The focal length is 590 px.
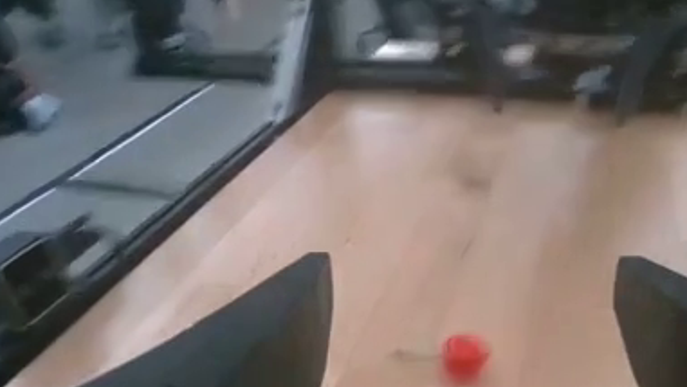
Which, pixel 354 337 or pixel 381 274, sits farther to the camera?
pixel 381 274

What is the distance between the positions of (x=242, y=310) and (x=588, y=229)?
1.278 feet

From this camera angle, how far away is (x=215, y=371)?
6.5cm

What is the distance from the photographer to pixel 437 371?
319 mm

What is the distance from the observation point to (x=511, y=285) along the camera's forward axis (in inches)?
14.74

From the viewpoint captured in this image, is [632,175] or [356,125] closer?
[632,175]

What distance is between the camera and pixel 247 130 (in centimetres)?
63.3

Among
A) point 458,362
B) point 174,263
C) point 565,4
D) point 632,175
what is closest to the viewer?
point 458,362

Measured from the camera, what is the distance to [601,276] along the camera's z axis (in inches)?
14.55

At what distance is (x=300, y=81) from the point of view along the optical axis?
68.9 centimetres

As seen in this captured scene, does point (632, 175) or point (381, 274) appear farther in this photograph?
point (632, 175)

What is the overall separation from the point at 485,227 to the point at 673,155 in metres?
0.208

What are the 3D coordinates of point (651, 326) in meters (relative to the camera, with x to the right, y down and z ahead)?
(0.049, 0.021, 0.088)

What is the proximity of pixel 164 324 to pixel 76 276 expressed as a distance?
0.074 metres

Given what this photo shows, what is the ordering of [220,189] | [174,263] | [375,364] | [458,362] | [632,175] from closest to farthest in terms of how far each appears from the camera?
[458,362]
[375,364]
[174,263]
[632,175]
[220,189]

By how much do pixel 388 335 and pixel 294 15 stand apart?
0.447m

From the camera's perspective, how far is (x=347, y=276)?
1.326 ft

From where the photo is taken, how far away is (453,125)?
0.606 meters

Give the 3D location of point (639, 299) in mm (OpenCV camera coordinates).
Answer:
(49, 18, 92)

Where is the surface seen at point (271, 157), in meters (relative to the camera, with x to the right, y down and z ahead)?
(-0.068, -0.035, 0.583)

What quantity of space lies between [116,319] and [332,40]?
1.403 feet

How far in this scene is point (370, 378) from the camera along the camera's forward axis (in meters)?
0.323

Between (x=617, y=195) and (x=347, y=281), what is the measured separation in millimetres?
233
